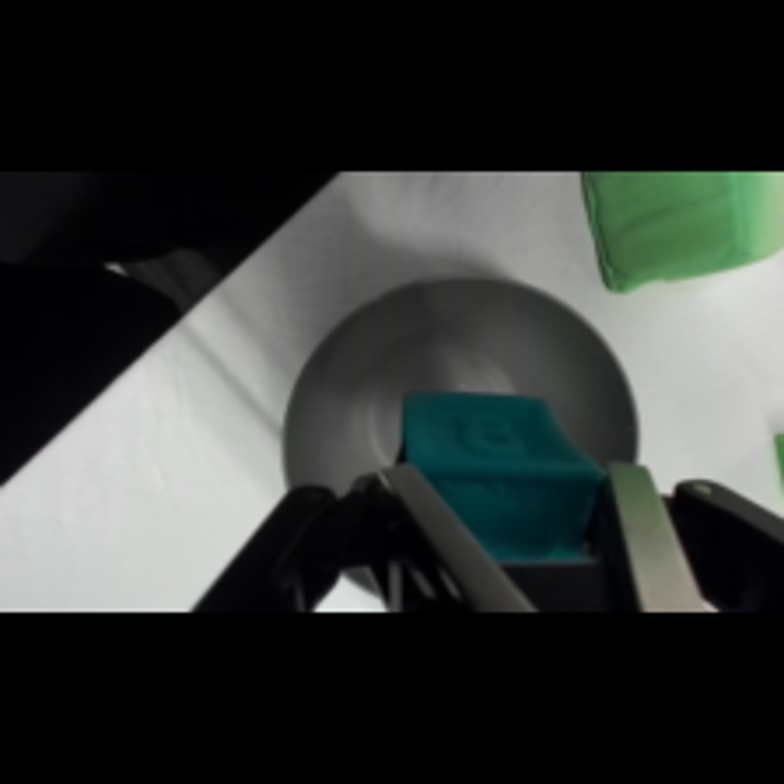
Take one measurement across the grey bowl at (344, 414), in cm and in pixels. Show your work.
True span ≈ 15.5 cm
Opposite edges: (295, 397), (618, 363)
Span in the image = √((618 − 295)² + (397 − 363)²) = 325 px
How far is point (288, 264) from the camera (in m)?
0.247
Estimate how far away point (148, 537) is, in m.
0.286
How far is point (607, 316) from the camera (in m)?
0.253
